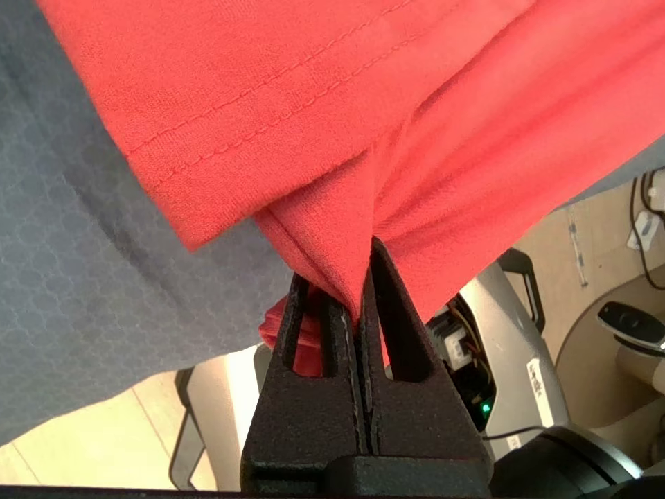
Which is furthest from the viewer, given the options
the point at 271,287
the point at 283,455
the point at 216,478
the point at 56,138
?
the point at 216,478

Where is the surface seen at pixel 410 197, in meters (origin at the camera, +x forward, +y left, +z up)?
(0.148, -0.025, 0.017)

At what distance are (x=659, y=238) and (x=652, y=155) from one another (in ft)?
3.146

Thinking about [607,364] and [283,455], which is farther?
[607,364]

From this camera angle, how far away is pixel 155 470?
758mm

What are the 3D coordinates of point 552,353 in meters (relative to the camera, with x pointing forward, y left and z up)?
(1.017, -0.483, -0.229)

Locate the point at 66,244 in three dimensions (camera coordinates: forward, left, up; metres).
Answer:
(0.130, 0.081, 0.001)

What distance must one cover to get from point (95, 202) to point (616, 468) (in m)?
0.371

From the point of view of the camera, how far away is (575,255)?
3.204ft

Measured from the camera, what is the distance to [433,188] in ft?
0.493

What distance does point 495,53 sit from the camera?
14.5cm

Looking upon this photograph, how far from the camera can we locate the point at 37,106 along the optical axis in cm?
11.6

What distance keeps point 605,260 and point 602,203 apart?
127 mm

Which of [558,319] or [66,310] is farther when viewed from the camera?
[558,319]

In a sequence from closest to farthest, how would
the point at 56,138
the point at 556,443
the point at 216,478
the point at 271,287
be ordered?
the point at 56,138 < the point at 271,287 < the point at 556,443 < the point at 216,478

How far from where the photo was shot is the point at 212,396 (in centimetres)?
53.1

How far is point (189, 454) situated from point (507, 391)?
45.7cm

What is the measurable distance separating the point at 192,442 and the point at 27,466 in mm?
353

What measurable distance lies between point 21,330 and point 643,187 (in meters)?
1.145

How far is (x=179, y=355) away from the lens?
0.178 meters

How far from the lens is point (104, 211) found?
132 millimetres

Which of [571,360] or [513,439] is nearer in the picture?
[513,439]

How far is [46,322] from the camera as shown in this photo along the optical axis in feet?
0.454
